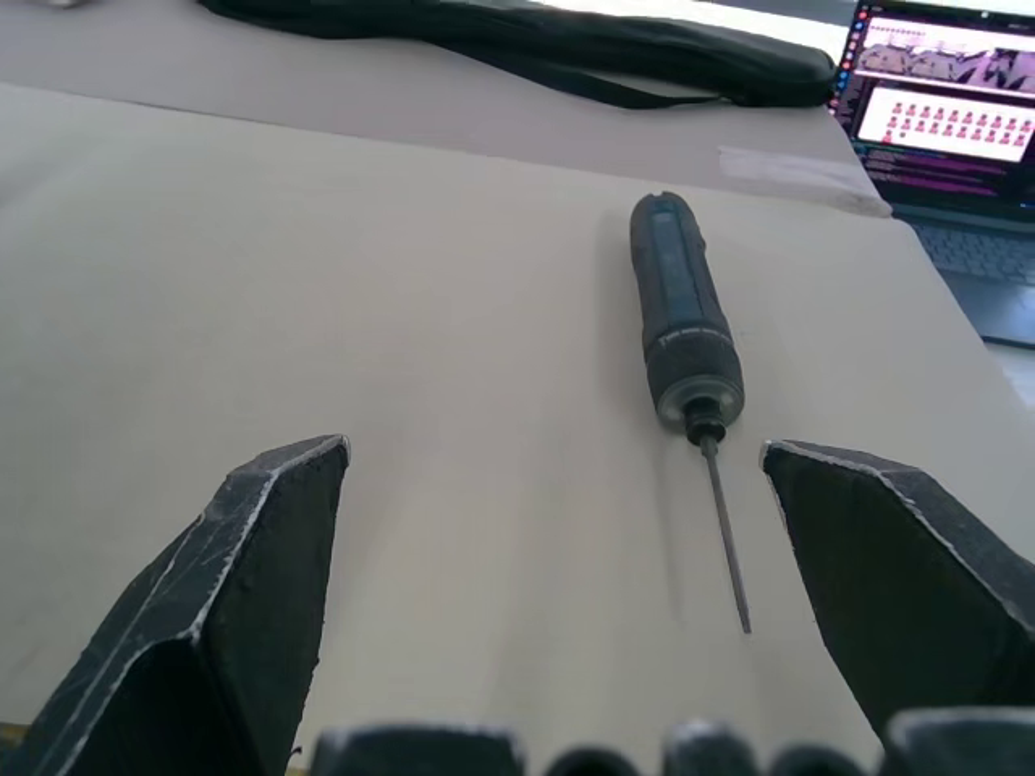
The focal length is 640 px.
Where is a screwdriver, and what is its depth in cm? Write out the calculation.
Pixel: (696, 379)
Edges: (661, 421), (743, 405)
Apparent span = sqrt((743 - 661)^2 + (421 - 405)^2) = 84 px
Actual span: about 3.2 cm
Depth = focal length * actual span / apparent span = 640 * 3.2 / 84 = 24.4 cm
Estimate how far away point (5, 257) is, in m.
0.297
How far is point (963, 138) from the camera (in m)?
0.731
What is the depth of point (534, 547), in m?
0.210
